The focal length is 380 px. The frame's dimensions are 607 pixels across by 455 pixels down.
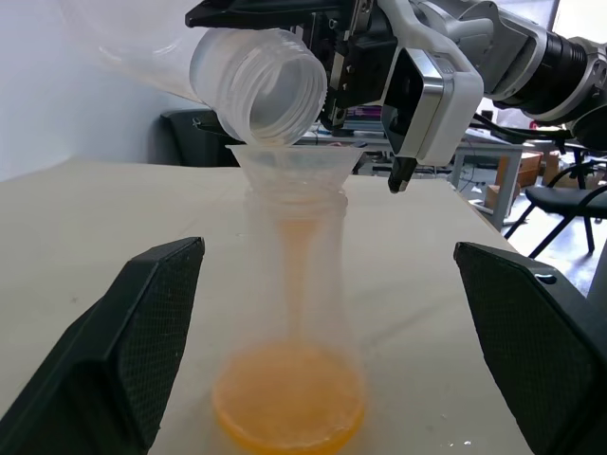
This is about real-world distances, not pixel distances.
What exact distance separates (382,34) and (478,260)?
123 millimetres

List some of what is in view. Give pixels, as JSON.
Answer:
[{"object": "small clear plastic funnel", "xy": [289, 171]}, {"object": "bright orange liquid", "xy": [287, 401]}]

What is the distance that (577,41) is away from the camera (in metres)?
0.260

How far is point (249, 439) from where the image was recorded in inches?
7.29

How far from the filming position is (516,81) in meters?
0.245

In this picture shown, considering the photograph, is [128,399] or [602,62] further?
[602,62]

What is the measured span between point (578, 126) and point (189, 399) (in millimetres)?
329

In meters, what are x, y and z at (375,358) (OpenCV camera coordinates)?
(0.047, 0.085, 0.243)

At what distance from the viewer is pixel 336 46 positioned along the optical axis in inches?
6.72

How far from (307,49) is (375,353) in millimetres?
188

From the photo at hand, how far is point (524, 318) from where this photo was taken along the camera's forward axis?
0.072 metres

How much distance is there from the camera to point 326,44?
17.2 cm

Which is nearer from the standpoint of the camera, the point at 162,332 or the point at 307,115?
the point at 162,332

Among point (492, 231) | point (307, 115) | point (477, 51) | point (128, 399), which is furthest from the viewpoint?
point (492, 231)

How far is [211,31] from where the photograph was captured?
0.163 meters

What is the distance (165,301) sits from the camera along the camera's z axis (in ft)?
0.244

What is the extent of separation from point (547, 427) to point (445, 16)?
8.62 inches

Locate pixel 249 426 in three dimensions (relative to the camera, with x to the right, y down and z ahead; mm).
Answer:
(-27, 102, 192)
